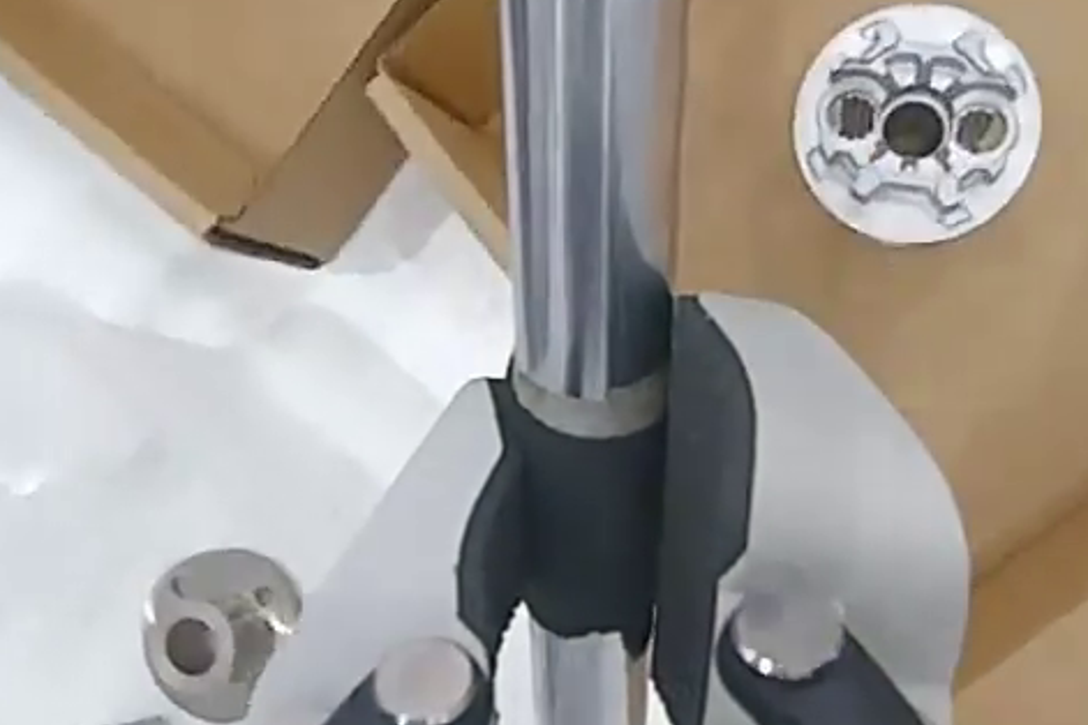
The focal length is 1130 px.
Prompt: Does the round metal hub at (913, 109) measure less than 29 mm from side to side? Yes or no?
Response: No.

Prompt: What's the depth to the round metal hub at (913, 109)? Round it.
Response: Its depth is about 11 in.

